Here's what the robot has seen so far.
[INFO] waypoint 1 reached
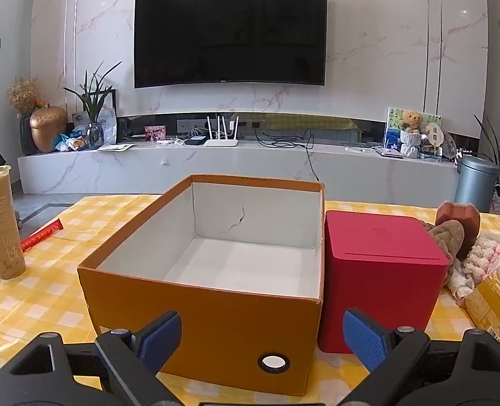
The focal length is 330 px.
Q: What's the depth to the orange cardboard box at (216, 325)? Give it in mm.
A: Roughly 241 millimeters
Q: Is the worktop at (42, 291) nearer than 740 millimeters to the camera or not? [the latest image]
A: Yes
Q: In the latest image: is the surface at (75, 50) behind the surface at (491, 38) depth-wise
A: Yes
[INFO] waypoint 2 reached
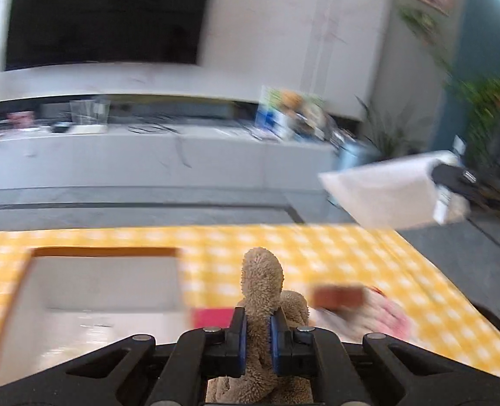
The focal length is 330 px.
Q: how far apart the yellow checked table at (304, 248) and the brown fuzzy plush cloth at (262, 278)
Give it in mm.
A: Roughly 537 millimeters
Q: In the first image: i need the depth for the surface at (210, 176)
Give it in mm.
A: Roughly 510 millimeters
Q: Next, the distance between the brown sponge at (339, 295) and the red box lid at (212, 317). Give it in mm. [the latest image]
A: Roughly 197 millimeters
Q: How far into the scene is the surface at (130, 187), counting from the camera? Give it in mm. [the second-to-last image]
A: Roughly 2017 millimeters
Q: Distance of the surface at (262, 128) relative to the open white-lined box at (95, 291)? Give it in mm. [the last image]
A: Roughly 1739 millimeters
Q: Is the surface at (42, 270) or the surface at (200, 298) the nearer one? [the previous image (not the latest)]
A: The surface at (200, 298)
